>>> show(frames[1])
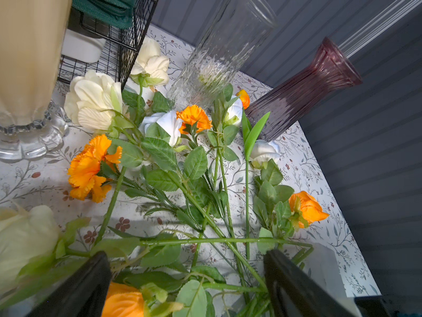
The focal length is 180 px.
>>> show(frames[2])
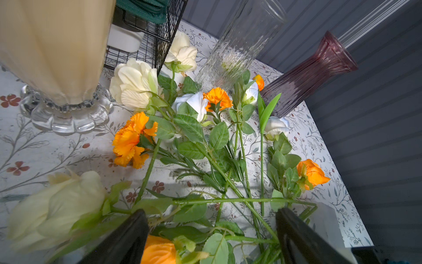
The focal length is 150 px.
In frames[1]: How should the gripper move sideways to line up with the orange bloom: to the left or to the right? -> left
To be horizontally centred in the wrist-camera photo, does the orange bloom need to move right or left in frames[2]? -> right
